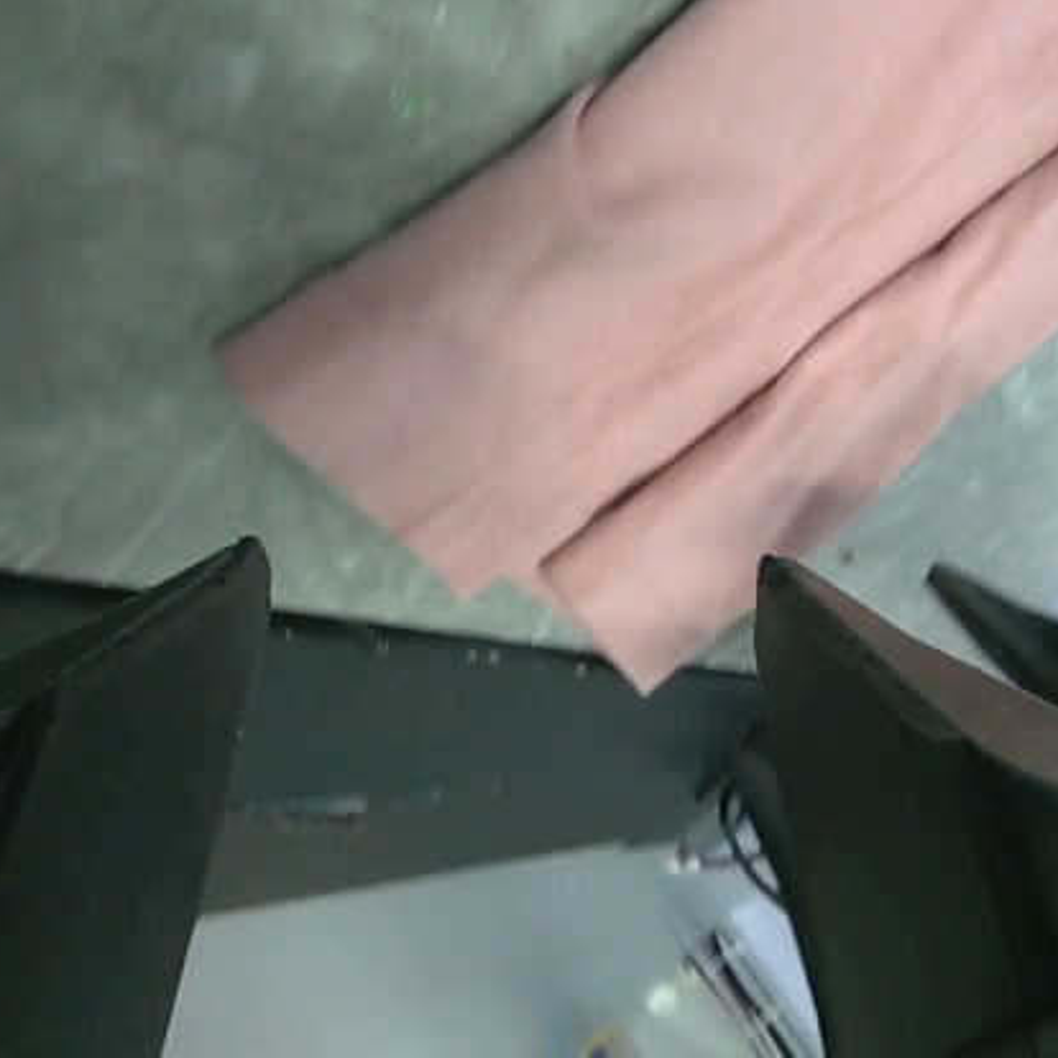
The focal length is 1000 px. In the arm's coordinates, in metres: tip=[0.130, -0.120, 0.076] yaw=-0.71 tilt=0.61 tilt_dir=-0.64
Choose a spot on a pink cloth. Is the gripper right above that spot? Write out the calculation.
Pink cloth: at (681, 330)
Going straight down, the gripper lands at: (315, 324)
Offset right in the picture ≈ 0.089 m
Offset up in the picture ≈ -0.042 m
Picture right, in the arm's axes = (cos(yaw), sin(yaw)) = (cos(-0.71), sin(-0.71)) = (0.758, -0.652)
Picture up, in the arm's axes = (-sin(yaw), cos(yaw)) = (0.652, 0.758)
Move = offset right · picture right + offset up · picture up = 0.089 · (0.758, -0.652) + (-0.042) · (0.652, 0.758) = (0.040, -0.090) m
Goal = tip + move = (0.130, -0.120) + (0.040, -0.090) = (0.170, -0.210) m
Length of the move = √(0.040² + (-0.090)²) = 0.098 m
Lined up (within 0.02 m)? 0.098 ≥ 0.02, so no
